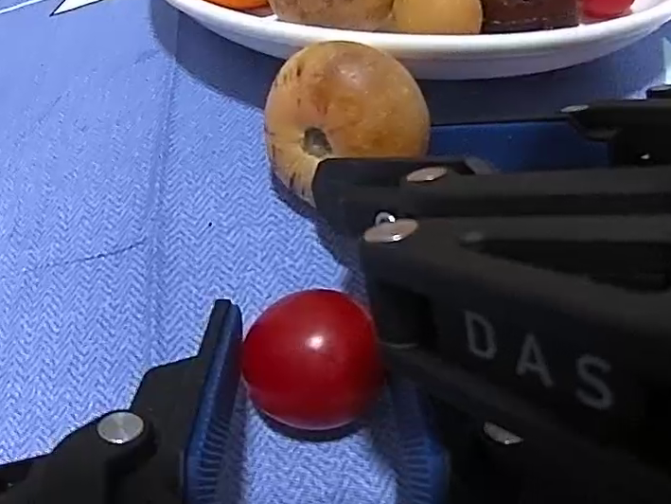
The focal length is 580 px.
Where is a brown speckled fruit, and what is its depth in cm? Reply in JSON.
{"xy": [338, 97], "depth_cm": 14.0}
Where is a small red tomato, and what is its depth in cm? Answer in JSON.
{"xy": [311, 366], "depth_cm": 10.8}
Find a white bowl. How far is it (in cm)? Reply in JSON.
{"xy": [496, 58], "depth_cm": 15.3}
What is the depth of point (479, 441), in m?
0.075
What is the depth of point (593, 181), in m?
0.067
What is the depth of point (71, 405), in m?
0.133
